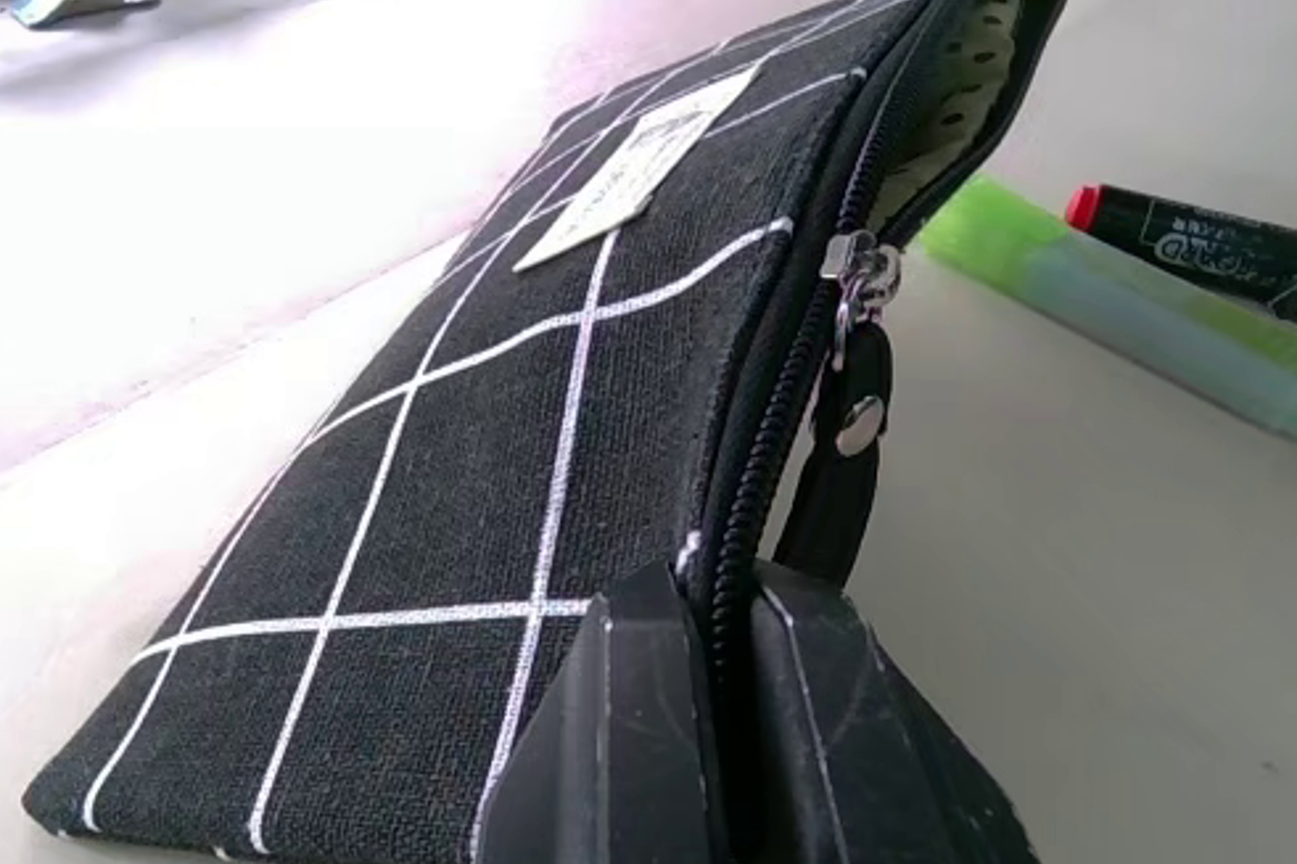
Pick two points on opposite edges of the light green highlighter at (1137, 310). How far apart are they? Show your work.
Real span ≈ 2.3 cm
Opposite edges: (1118, 349), (1157, 271)
Span in the image = sqrt((1157 - 1118)^2 + (349 - 271)^2) = 87 px
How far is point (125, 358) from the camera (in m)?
0.243
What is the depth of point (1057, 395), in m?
0.257
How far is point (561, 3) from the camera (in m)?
0.412
